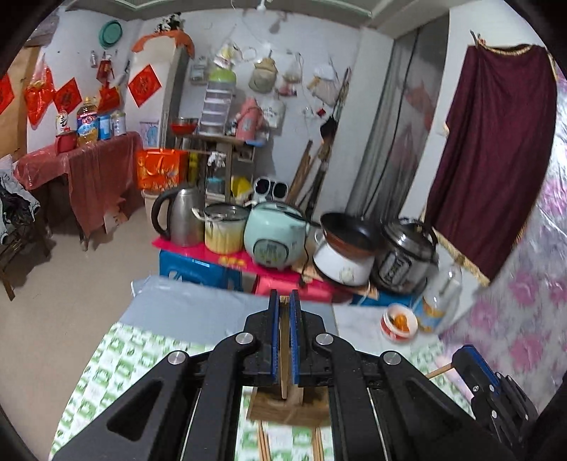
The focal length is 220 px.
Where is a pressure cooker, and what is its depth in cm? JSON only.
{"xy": [403, 258], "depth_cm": 68.6}
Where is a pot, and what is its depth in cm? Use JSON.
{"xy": [225, 227], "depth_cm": 71.8}
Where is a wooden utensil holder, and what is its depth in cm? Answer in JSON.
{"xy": [288, 407], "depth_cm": 25.6}
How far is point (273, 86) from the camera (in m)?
1.645
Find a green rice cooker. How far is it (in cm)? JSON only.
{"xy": [275, 239], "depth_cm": 67.7}
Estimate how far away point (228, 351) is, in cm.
7.0
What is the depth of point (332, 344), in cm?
7.6
